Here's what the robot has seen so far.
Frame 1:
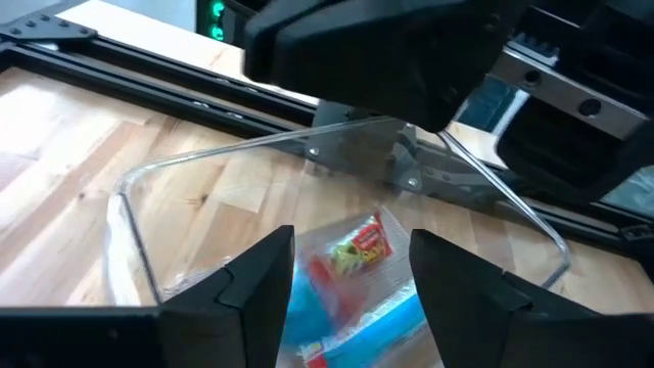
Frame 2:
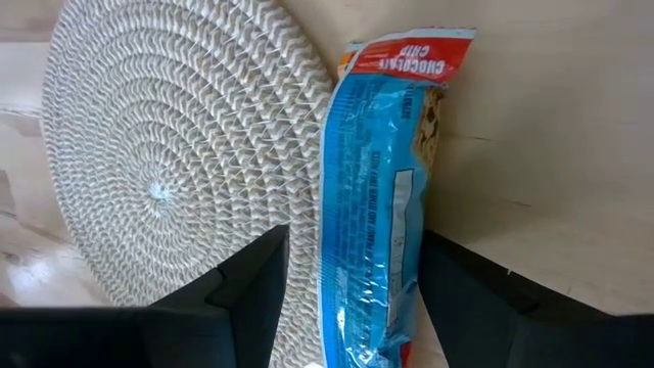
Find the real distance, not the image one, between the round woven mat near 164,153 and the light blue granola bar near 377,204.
11.4 cm

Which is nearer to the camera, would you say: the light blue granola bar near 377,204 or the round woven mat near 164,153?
The light blue granola bar

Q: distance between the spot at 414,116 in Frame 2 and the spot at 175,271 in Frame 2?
14.8 cm

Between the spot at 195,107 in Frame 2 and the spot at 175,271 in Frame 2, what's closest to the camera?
The spot at 195,107 in Frame 2

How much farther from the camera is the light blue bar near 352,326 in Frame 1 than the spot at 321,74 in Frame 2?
11.5 cm

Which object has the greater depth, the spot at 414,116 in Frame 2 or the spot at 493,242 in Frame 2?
The spot at 493,242 in Frame 2

